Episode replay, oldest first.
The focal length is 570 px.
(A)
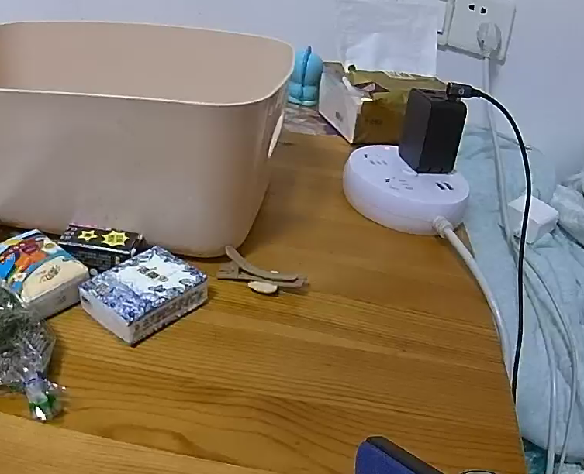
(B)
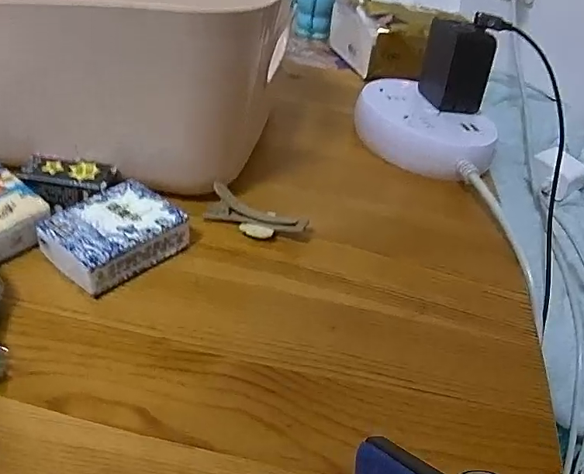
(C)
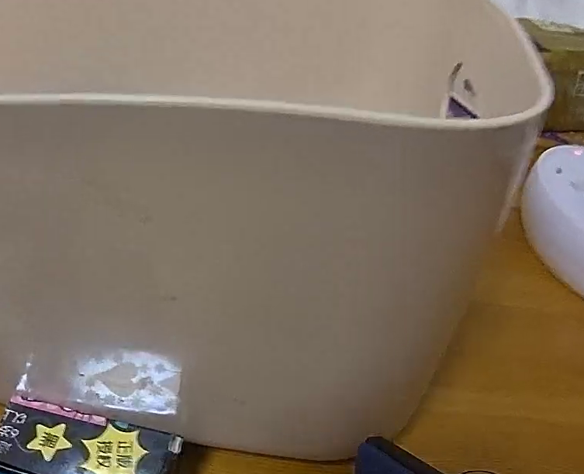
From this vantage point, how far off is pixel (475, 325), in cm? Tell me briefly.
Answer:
Roughly 22.3 cm from the viewpoint.
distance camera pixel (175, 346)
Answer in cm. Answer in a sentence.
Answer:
It's 12.6 cm away.
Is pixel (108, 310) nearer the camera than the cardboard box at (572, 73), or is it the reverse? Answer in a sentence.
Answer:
It's pixel (108, 310).
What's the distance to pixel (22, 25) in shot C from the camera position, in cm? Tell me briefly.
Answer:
About 27.5 cm.
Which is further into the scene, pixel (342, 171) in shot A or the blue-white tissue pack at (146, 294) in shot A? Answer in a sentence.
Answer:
The farther one is pixel (342, 171) in shot A.
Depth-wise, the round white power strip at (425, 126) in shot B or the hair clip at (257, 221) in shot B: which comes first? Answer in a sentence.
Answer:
Pretty sure it's the hair clip.
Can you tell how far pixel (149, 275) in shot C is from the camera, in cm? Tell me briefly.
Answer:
Looks like 11.1 cm.
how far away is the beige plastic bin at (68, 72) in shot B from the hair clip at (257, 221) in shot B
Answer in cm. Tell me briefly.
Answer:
Roughly 12.9 cm in a straight line.
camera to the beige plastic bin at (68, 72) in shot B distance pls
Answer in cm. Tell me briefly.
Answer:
About 27.7 cm.
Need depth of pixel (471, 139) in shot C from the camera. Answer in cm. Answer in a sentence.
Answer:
Its depth is about 9.0 cm.
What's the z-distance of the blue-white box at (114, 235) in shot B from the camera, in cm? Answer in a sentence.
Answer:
It's about 26.4 cm away.
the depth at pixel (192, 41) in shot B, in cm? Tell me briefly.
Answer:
Maybe 26.4 cm.
